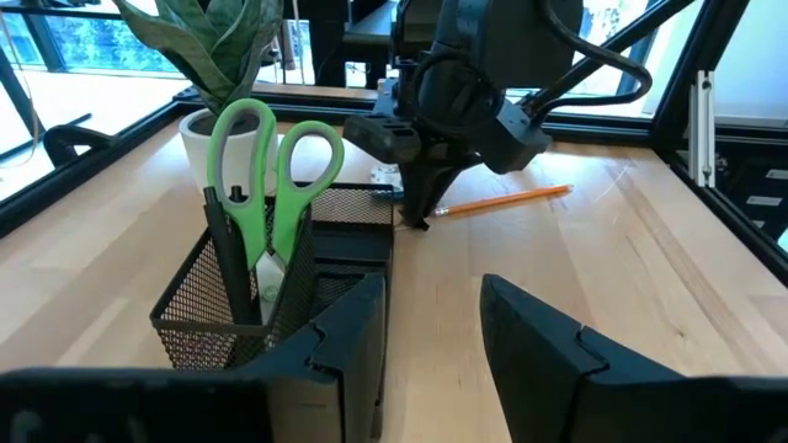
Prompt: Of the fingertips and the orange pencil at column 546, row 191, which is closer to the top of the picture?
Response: the orange pencil at column 546, row 191

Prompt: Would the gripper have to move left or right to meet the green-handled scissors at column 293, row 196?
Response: left

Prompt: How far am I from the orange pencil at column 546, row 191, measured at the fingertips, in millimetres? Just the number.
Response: 399

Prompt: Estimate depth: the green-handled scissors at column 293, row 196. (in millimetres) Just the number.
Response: 236

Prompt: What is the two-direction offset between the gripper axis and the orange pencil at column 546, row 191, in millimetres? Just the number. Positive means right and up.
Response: (163, -67)

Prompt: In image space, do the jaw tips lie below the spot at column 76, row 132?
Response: yes

